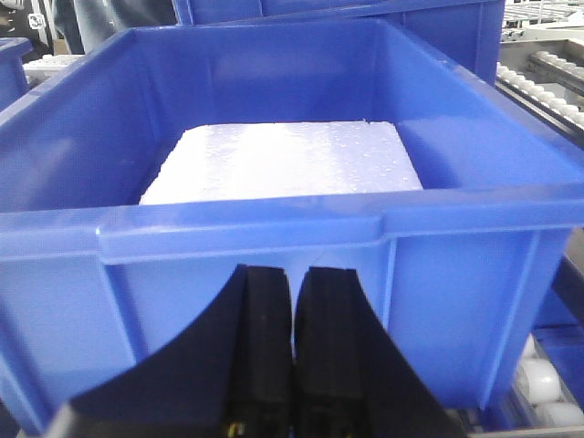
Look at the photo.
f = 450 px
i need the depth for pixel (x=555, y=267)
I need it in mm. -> 236 mm or so.
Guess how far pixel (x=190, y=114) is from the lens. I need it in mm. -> Around 647 mm.
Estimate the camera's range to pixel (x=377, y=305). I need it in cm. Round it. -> It's roughly 24 cm from the lens.
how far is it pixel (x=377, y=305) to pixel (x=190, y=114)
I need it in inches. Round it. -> Roughly 19 in in a straight line.
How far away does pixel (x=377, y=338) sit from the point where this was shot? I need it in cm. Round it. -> Pixel (x=377, y=338) sits about 9 cm away.
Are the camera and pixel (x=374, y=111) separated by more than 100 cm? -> nope
